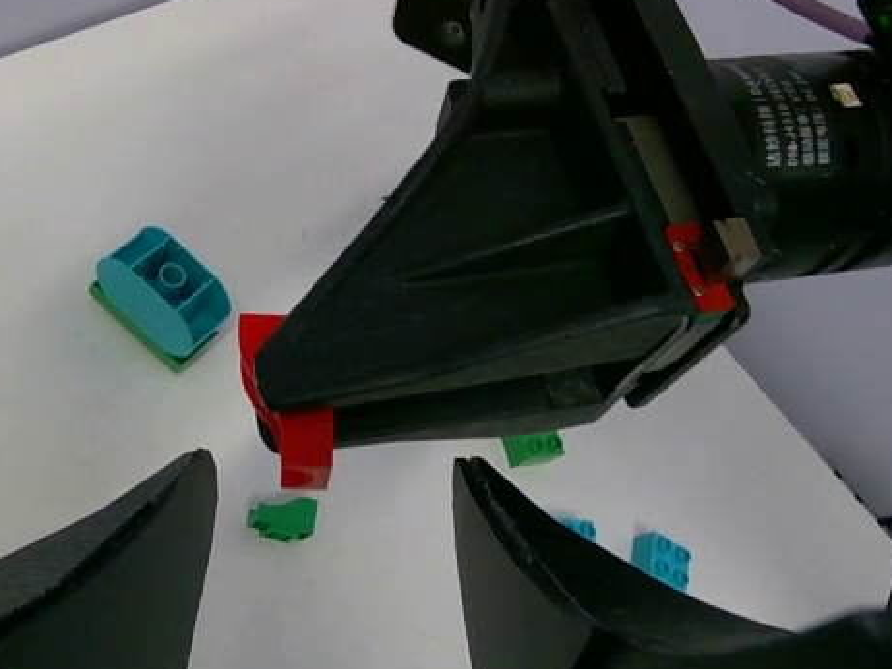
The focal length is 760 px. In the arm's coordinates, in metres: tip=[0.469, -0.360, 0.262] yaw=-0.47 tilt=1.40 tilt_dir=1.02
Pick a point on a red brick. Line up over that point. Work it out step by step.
Red brick: at (306, 447)
Spot straight below the gripper: (120, 644)
Gap right in the image ≈ -0.006 m, ignoring height (the point only appears right of the landing spot because of the viewpoint)
Gap up in the image ≈ 0.001 m
Image right, in the arm's axes = (cos(yaw), sin(yaw)) = (cos(-0.47), sin(-0.47)) = (0.892, -0.453)
Image up, in the arm's axes = (-sin(yaw), cos(yaw)) = (0.453, 0.892)
Move = gap right · image right + gap up · image up = -0.006 · (0.892, -0.453) + 0.001 · (0.453, 0.892) = (-0.005, 0.004) m
Target = tip + move = (0.469, -0.360) + (-0.005, 0.004) = (0.464, -0.356) m
Length of the move = √((-0.005)² + 0.004²) = 0.006 m
Already lined up (within 0.02 m)? 0.006 < 0.02, so yes
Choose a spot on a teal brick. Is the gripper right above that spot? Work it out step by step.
Teal brick: at (161, 281)
Spot straight below the gripper: (120, 644)
Gap right in the image ≈ -0.015 m, ignoring height (the point only appears right of the landing spot because of the viewpoint)
Gap up in the image ≈ 0.160 m
Image right, in the arm's axes = (cos(yaw), sin(yaw)) = (cos(-0.47), sin(-0.47)) = (0.892, -0.453)
Image up, in the arm's axes = (-sin(yaw), cos(yaw)) = (0.453, 0.892)
Move = gap right · image right + gap up · image up = -0.015 · (0.892, -0.453) + 0.160 · (0.453, 0.892) = (0.059, 0.150) m
Target = tip + move = (0.469, -0.360) + (0.059, 0.150) = (0.528, -0.210) m
Length of the move = √(0.059² + 0.150²) = 0.161 m
Lined up (within 0.02 m)? 0.161 ≥ 0.02, so no
